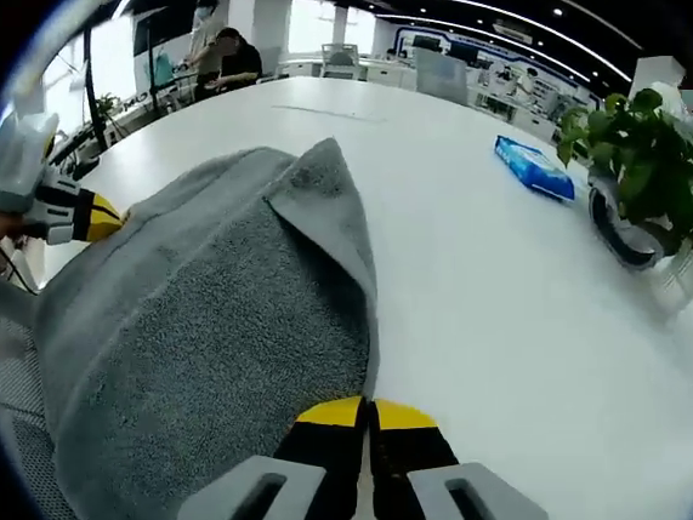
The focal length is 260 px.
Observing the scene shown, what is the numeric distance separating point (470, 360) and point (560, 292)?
12.6 centimetres

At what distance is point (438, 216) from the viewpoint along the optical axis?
22.1 cm

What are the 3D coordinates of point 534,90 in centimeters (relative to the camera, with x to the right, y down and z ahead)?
(235.1, -228.3, 208.4)

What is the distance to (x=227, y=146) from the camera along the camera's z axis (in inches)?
12.98

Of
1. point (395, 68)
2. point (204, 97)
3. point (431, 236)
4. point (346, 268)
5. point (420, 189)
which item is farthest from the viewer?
point (395, 68)

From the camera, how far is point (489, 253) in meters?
0.19

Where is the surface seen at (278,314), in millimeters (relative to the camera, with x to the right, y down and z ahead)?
(-36, 29, 130)

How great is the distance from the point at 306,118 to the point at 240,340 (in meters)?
0.44

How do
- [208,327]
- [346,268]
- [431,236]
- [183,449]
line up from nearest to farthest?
[183,449], [208,327], [346,268], [431,236]

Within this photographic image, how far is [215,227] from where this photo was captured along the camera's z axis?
174 millimetres

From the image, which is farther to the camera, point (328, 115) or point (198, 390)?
point (328, 115)

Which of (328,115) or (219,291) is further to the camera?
(328,115)

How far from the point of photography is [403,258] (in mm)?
179

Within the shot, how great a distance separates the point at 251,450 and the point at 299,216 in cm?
14.5

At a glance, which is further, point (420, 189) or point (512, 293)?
point (420, 189)

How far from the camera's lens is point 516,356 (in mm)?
126

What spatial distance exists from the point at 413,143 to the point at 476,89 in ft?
8.66

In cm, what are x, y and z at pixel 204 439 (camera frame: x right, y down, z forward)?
(-6.7, 8.0, 8.3)

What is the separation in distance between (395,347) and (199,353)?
0.10 m

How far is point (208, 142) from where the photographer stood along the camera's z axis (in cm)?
35.0

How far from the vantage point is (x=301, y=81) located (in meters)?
0.87

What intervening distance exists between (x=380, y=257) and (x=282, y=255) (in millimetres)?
68

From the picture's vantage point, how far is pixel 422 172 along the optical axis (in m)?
0.28
